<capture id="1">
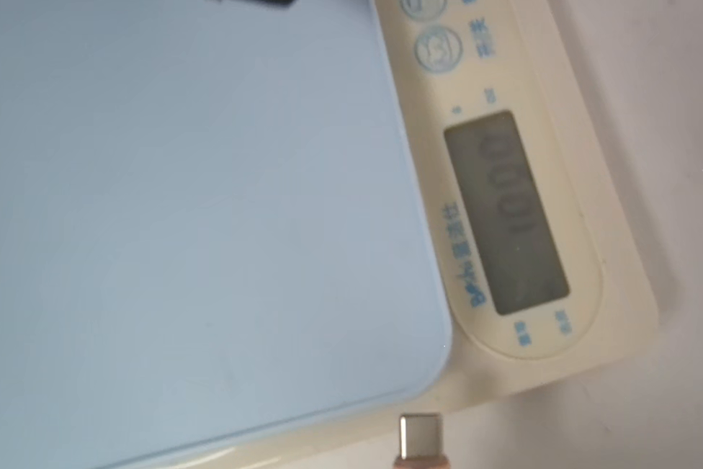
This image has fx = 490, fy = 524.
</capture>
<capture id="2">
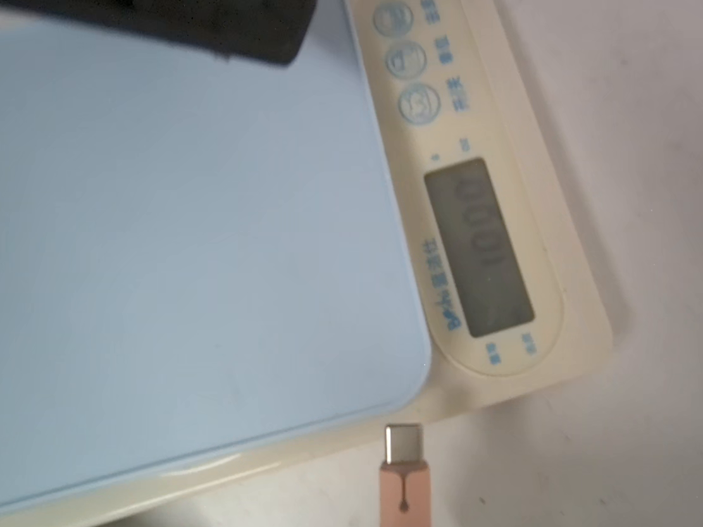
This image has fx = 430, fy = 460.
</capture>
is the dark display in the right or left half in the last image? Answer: right
